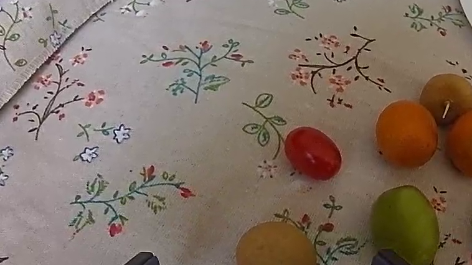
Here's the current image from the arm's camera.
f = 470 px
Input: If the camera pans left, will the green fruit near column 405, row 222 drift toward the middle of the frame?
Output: No
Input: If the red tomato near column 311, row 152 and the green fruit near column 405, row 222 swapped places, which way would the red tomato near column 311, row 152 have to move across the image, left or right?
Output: Right
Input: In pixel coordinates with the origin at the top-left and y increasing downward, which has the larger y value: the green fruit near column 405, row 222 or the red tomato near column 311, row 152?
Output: The green fruit
